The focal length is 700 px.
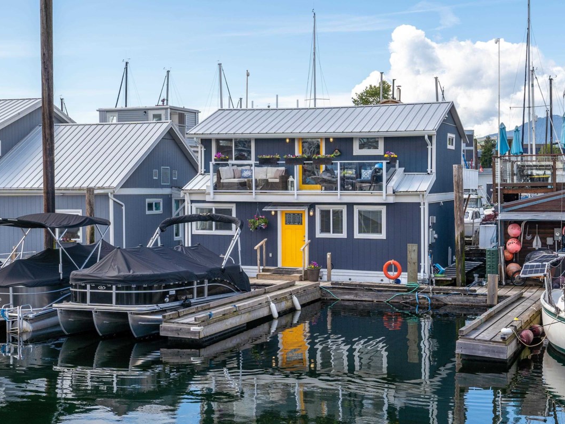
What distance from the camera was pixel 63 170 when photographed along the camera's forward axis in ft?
96.6

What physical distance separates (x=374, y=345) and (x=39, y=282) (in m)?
9.12

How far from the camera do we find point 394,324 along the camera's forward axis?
20.2 metres

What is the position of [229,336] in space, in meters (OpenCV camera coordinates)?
(-1.43, 3.34, 18.82)

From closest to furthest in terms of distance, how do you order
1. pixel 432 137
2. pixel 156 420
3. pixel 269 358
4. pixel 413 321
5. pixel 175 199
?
1. pixel 156 420
2. pixel 269 358
3. pixel 413 321
4. pixel 432 137
5. pixel 175 199

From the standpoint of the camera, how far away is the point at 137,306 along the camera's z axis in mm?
17927

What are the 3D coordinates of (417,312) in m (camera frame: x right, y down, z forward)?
(4.20, 3.12, 21.87)

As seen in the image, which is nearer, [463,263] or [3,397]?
[3,397]

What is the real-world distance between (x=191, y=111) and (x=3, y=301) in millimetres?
24239

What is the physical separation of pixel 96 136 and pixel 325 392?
22079mm

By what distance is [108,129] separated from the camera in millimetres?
32828

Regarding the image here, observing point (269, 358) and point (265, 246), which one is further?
point (265, 246)

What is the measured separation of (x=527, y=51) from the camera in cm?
3883

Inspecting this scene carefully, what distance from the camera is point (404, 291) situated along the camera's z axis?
2287cm

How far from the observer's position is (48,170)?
21.1 metres

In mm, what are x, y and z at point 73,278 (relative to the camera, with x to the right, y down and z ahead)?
(-5377, 1708, 18109)

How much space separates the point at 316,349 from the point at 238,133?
39.1 feet

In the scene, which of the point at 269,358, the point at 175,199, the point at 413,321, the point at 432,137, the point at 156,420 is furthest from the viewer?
the point at 175,199

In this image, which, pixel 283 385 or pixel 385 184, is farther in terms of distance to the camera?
pixel 385 184

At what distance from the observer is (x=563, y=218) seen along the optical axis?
22.2 meters

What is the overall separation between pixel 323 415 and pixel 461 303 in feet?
35.5

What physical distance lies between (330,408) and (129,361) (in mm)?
5781

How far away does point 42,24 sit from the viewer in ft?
67.9
